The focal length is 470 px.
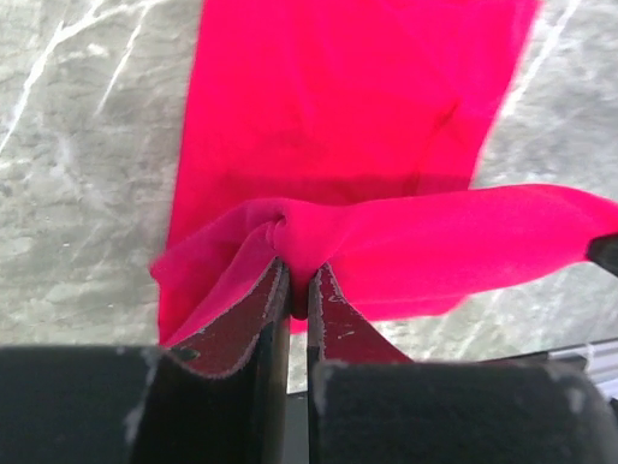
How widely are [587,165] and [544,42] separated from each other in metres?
0.152

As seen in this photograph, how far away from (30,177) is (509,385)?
0.810 feet

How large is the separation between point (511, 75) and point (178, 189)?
26.6 centimetres

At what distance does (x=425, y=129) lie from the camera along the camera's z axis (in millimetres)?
331

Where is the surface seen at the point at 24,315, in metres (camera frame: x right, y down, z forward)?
(-0.148, 0.043, 0.249)

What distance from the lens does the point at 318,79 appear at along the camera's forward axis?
27.9 cm

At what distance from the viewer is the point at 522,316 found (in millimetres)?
491

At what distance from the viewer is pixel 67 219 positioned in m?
0.242

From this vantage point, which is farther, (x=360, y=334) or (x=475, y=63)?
(x=475, y=63)

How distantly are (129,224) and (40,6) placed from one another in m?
0.111

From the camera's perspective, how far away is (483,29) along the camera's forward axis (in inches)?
12.79

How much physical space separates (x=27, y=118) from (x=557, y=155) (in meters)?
0.415

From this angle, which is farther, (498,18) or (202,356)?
(498,18)

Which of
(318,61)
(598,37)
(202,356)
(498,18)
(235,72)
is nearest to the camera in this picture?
(202,356)

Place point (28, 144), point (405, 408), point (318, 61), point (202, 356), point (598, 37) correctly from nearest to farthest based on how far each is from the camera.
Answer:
point (405, 408) < point (202, 356) < point (28, 144) < point (318, 61) < point (598, 37)

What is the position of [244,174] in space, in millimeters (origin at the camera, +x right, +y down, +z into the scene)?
(-38, -34, 279)

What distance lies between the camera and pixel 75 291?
10.11 inches

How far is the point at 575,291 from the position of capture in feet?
1.738

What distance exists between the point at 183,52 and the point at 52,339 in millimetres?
170

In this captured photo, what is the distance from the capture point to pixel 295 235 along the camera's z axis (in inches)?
5.44

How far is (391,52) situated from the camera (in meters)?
0.297

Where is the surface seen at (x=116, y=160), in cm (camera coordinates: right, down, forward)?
(-9.9, -3.7, 24.2)

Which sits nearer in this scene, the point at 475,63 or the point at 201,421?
the point at 201,421
